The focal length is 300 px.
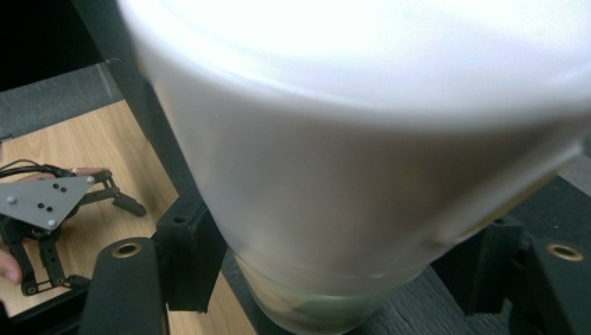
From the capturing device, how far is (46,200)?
0.880 feet

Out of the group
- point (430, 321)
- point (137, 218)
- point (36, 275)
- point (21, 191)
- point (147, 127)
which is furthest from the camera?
point (137, 218)

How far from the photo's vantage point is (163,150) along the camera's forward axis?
20.2cm

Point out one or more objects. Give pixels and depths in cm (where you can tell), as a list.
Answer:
- wooden table (43, 147): 45.5 cm
- jar (335, 183)

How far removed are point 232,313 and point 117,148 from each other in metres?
0.315

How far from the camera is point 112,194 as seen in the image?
365mm

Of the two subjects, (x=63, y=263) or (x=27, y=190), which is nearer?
(x=27, y=190)

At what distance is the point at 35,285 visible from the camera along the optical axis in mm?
299

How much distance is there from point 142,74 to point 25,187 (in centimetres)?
14.6

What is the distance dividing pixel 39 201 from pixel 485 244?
33.3cm

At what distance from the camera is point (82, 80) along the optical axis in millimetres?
1264

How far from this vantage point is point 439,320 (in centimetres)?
14.0

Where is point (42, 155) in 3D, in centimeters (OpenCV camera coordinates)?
(-37.4, -1.7, 44.5)

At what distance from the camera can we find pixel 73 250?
14.29 inches

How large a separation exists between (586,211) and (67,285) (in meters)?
0.436

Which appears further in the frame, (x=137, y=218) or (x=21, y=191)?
(x=137, y=218)

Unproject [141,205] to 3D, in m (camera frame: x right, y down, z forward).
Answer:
(-0.194, 0.049, 0.382)

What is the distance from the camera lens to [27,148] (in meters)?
0.452
